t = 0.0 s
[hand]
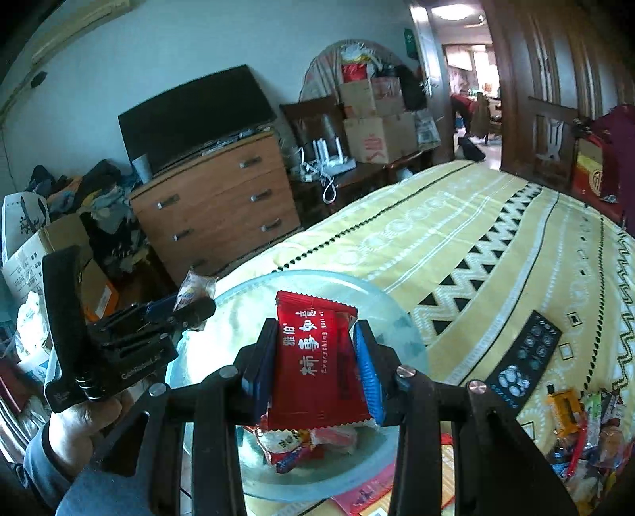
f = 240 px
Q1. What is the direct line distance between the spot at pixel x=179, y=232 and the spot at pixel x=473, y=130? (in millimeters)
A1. Approx. 4267 mm

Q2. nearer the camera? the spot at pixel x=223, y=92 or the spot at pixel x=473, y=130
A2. The spot at pixel x=223, y=92

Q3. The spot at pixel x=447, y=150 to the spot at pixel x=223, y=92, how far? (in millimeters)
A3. Approx. 2100 mm

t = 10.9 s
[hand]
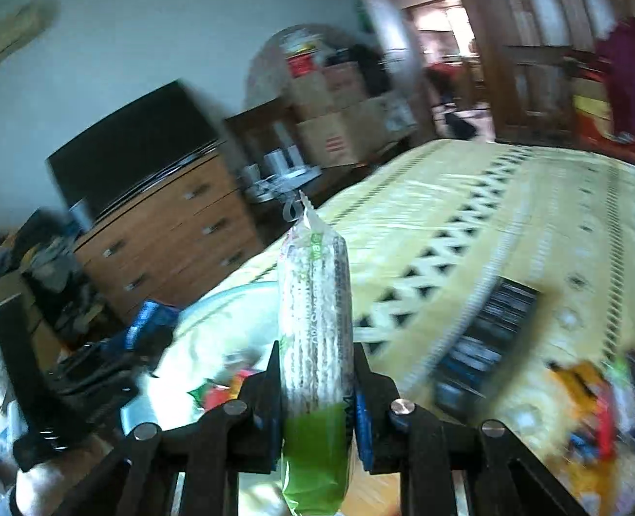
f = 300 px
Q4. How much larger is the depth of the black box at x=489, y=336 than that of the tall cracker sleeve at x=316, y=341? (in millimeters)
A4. Approx. 206 mm

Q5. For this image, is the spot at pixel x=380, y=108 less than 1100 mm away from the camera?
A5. Nope

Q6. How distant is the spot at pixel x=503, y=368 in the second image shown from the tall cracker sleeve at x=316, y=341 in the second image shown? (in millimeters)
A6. Approx. 287 mm

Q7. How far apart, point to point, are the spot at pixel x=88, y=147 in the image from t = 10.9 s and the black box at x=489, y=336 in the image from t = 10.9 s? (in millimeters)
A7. Approx. 1599 mm

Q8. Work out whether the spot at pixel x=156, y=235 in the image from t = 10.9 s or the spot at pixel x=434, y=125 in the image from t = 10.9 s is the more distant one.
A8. The spot at pixel x=434, y=125 in the image from t = 10.9 s

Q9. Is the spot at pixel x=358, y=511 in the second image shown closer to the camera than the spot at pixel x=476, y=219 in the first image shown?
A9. Yep

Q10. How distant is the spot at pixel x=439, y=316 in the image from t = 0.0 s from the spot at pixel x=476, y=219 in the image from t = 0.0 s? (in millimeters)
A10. Approx. 394 mm

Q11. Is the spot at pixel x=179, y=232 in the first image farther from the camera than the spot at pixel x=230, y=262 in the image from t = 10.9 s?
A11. Nope

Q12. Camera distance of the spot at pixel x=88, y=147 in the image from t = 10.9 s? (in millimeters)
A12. Approx. 1032 mm

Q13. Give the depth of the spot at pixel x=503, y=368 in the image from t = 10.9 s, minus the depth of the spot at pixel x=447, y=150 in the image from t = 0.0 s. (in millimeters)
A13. -1743 mm

